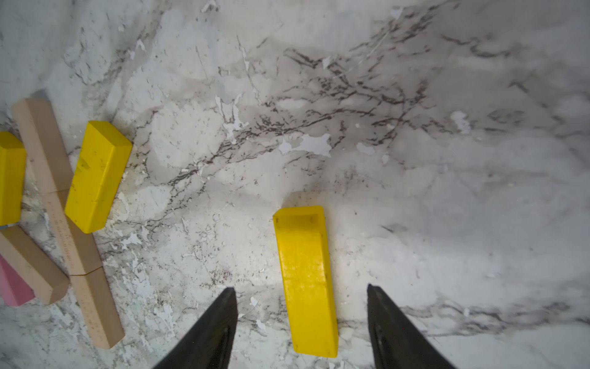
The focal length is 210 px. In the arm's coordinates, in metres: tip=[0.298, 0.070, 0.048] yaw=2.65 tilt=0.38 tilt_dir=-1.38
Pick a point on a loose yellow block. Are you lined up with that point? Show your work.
Loose yellow block: pixel (306, 280)
Going straight down, the gripper lands at: (310, 264)
Gap right in the picture ≈ -0.003 m
Gap up in the picture ≈ -0.012 m
Picture right, in the arm's axes = (cos(yaw), sin(yaw)) = (cos(2.65), sin(2.65)) = (-0.882, 0.472)
Picture up, in the arm's axes = (-sin(yaw), cos(yaw)) = (-0.472, -0.882)
Move = gap right × picture right + gap up × picture up = -0.003 × (-0.882, 0.472) + (-0.012) × (-0.472, -0.882) = (0.008, 0.009) m
New position = tip + move = (0.298, 0.070) + (0.008, 0.009) = (0.306, 0.079) m
Length of the move = √(0.008² + 0.009²) = 0.012 m
Lined up (within 0.02 m)? 0.012 < 0.02, so yes
